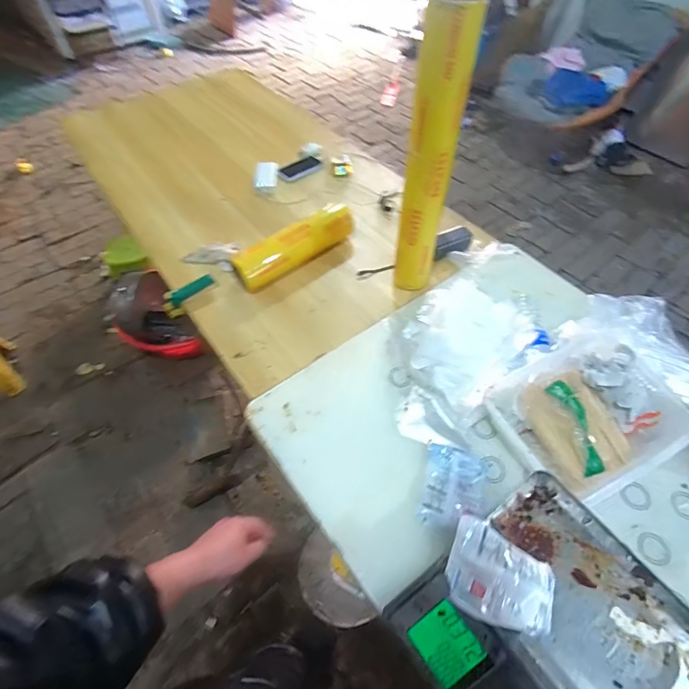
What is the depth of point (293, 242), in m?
1.085
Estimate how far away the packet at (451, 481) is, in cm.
77.0
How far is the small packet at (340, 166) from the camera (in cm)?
139.4
